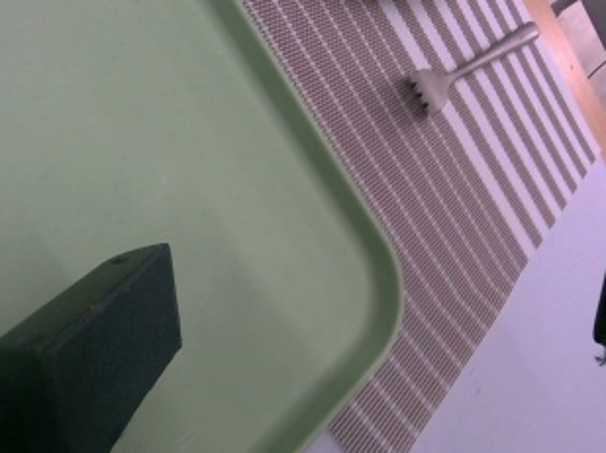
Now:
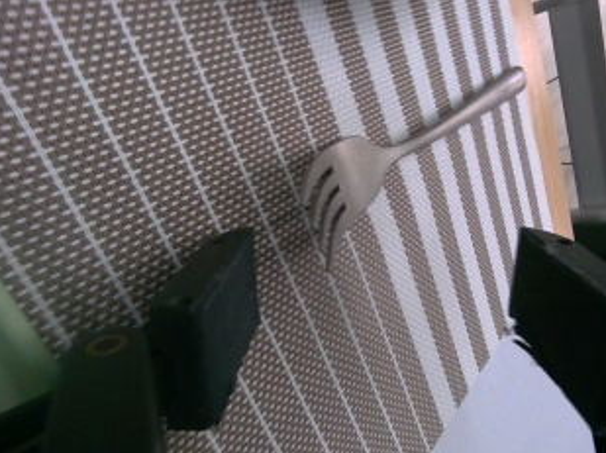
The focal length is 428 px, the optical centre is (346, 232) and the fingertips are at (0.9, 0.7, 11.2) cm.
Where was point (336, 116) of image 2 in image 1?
[412, 58]
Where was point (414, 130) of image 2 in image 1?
[460, 65]
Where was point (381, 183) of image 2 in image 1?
[447, 96]
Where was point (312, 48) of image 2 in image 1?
[389, 20]
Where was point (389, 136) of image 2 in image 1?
[446, 69]
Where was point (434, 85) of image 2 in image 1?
[468, 39]
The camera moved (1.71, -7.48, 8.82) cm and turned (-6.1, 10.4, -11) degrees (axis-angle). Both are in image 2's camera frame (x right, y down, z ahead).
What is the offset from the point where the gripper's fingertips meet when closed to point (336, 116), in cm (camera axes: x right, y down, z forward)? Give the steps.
In image 1: (412, 58)
Lens distortion: small
Without the rotation = (412, 58) rotated by (6.1, -10.4, 11) degrees = (373, 16)
Parallax in y = 16 - 116 = -100 px
Pixels from centre = 16 - 232 = -216 px
Depth = (focal length · move down - pixels from centre · move ahead) / parallax = (428 · (-7.48) - (-216) · 8.82) / (-100) = (-3201.44 - (-1905.12)) / (-100) = -1296.32 / (-100) = 13.0 cm
Right of the camera = (x - centre x) · depth / focal length = (336 - 346) · 13.0 / 428 = -0.3 cm
Down from the camera = (y - centre y) · depth / focal length = (116 - 232) · 13.0 / 428 = -3.5 cm
Offset = (right, down, depth) - fingertips = (-0.3, -3.5, 13.0) - (0.9, 0.7, 11.2) = (-1.2, -4.2, 1.8) cm
If I closed now, would that point be between the fingertips? no
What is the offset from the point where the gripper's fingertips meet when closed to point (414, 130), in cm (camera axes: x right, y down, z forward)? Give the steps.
In image 1: (460, 65)
Lens distortion: small
Without the rotation = (460, 65) rotated by (6.1, -10.4, 11) degrees = (417, 36)
Parallax in y = 36 - 130 = -94 px
Pixels from centre = 36 - 232 = -196 px
Depth = (focal length · move down - pixels from centre · move ahead) / parallax = (428 · (-7.48) - (-196) · 8.82) / (-94) = (-3201.44 - (-1728.72)) / (-94) = -1472.72 / (-94) = 15.7 cm
Right of the camera = (x - centre x) · depth / focal length = (414 - 346) · 15.7 / 428 = 2.5 cm
Down from the camera = (y - centre y) · depth / focal length = (130 - 232) · 15.7 / 428 = -3.7 cm
Offset = (right, down, depth) - fingertips = (2.5, -3.7, 15.7) - (0.9, 0.7, 11.2) = (1.6, -4.4, 4.5) cm
If I closed now, would that point be between the fingertips? no
